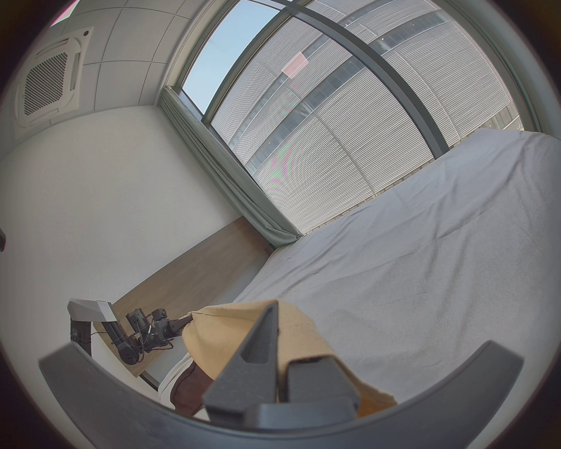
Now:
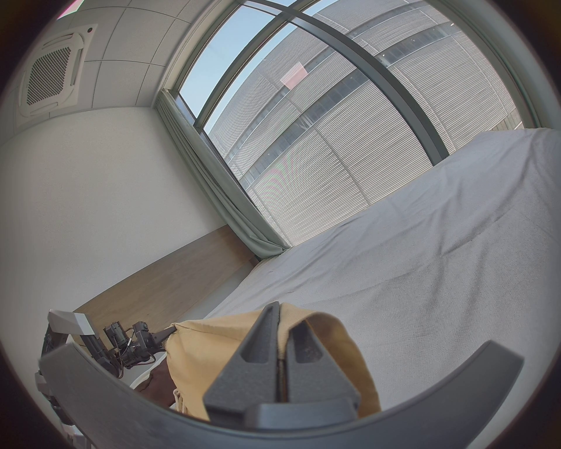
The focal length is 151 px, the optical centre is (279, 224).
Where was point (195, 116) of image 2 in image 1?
[202, 111]
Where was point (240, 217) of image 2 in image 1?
[254, 208]
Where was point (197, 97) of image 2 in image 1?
[203, 93]
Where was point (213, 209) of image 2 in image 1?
[227, 202]
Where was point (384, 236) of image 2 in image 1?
[391, 224]
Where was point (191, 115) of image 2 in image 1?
[197, 111]
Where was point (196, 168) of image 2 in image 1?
[208, 163]
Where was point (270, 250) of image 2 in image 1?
[285, 238]
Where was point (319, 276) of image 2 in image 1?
[339, 258]
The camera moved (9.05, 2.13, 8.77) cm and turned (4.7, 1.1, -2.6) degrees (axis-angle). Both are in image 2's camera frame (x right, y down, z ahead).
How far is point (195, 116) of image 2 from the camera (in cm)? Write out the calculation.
In image 1: (202, 111)
Lens distortion: too large to triangulate
Depth by eye ≈ 142.8 cm
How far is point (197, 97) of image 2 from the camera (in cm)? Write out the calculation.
In image 1: (203, 93)
Lens distortion: too large to triangulate
Depth by eye ≈ 134.0 cm
